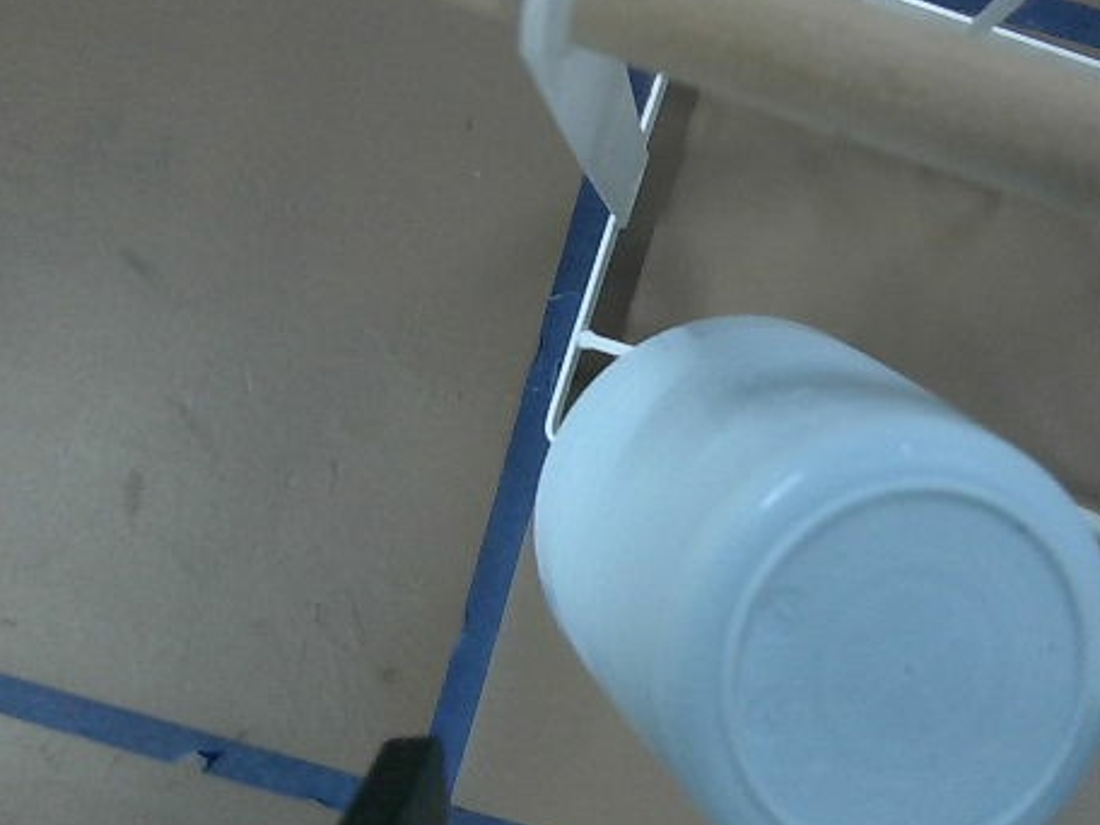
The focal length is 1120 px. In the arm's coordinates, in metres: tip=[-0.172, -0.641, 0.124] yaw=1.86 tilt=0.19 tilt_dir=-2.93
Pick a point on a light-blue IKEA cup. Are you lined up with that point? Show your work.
Light-blue IKEA cup: pixel (828, 592)
Where the gripper would land: (779, 756)
Error right in the image ~ 0.003 m
Error up in the image ~ 0.028 m
Image right, in the arm's axes = (cos(yaw), sin(yaw)) = (cos(1.86), sin(1.86)) = (-0.285, 0.958)
Image up, in the arm's axes = (-sin(yaw), cos(yaw)) = (-0.958, -0.285)
Move = error right * image right + error up * image up = 0.003 * (-0.285, 0.958) + 0.028 * (-0.958, -0.285) = (-0.028, -0.005) m
New position = tip + move = (-0.172, -0.641) + (-0.028, -0.005) = (-0.200, -0.646) m
Distance to move = sqrt((-0.028)**2 + (-0.005)**2) = 0.028 m
Lined up (within 0.02 m)? 0.028 >= 0.02, so no
